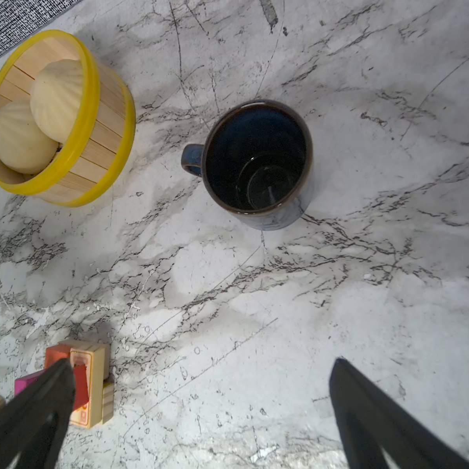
The sideways and vertical offset from the gripper's axis to the basket located at (x=106, y=121) is 9.0 cm left and 5.7 cm up.
The approach-axis offset between the TCP and the basket located at (x=106, y=121) is 21.0 cm.
